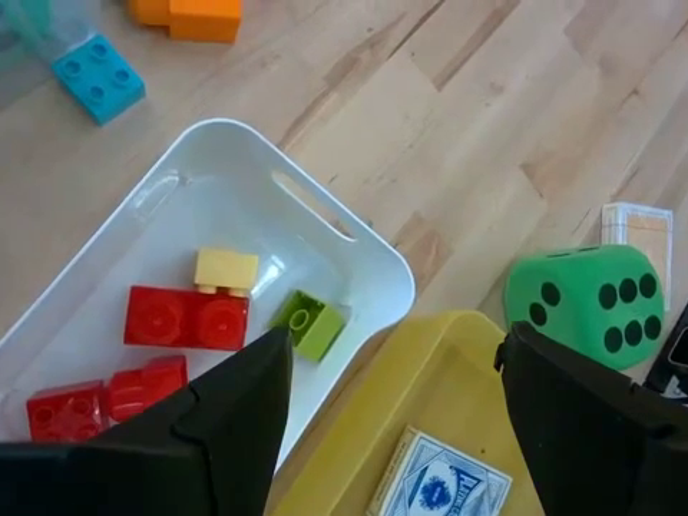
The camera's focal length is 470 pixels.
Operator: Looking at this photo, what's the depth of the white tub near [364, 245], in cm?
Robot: Estimated at 25 cm.
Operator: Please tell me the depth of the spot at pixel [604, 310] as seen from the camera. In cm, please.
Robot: 29 cm from the camera.
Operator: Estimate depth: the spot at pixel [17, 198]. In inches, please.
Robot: Close to 10 in.
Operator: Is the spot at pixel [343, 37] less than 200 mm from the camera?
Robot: nope
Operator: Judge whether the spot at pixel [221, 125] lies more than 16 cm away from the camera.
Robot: yep
